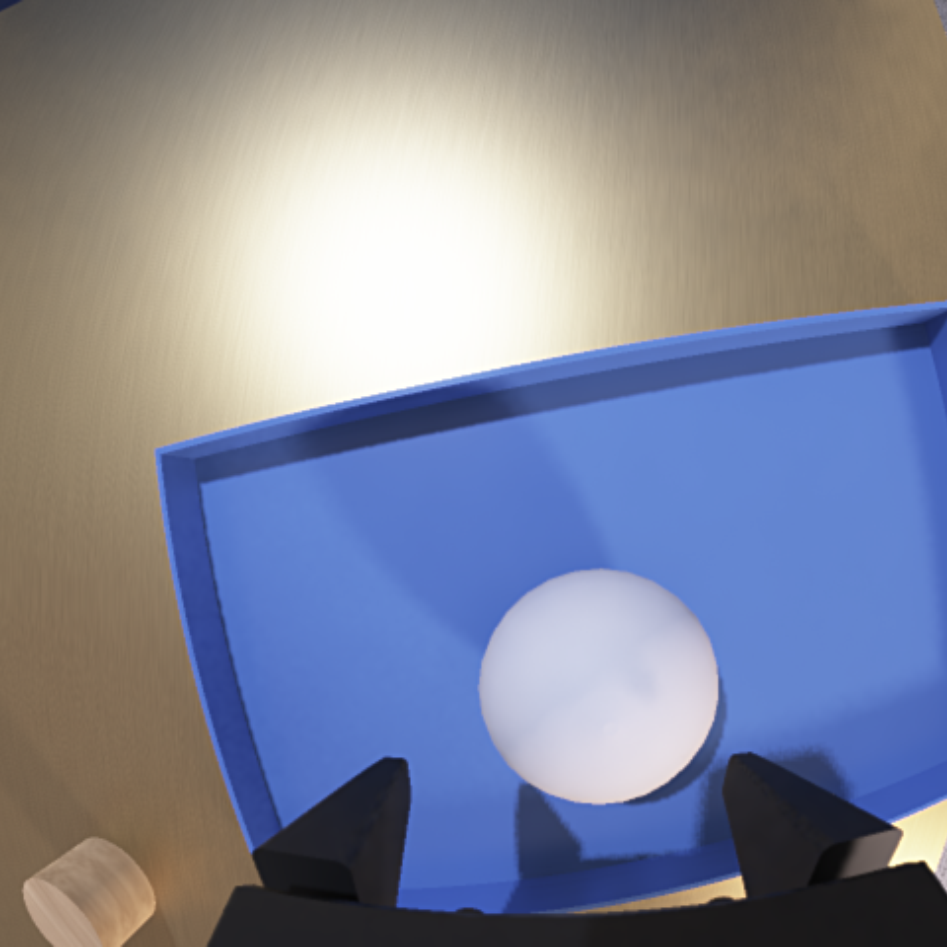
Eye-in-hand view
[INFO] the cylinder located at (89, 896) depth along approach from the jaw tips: 2.1cm
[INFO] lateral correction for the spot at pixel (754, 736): Right 7.2cm
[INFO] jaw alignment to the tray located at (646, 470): Right 3.0cm, up 4.7cm
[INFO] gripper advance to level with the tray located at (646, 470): 9.3cm
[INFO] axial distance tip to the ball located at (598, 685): 1.8cm
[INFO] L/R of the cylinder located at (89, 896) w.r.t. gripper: Left
